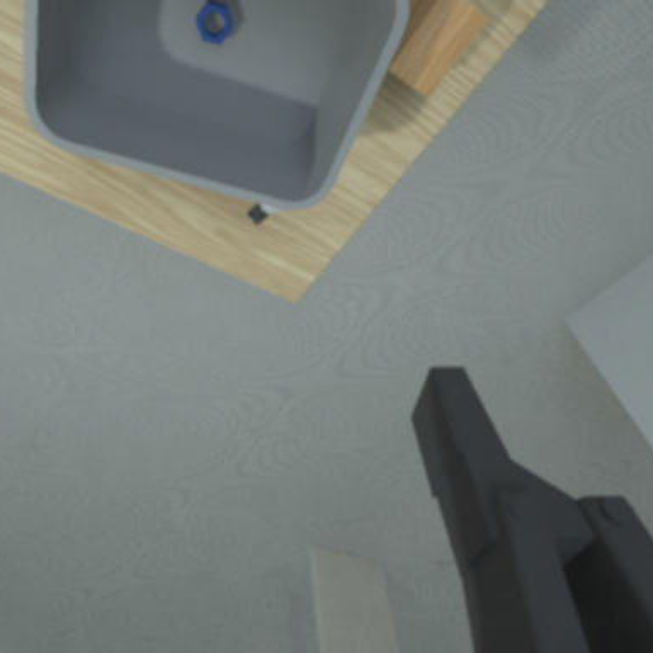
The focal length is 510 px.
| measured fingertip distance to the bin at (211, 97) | 277 mm |
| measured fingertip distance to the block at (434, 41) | 268 mm |
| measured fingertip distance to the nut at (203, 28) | 265 mm |
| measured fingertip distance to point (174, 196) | 300 mm |
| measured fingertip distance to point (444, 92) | 316 mm |
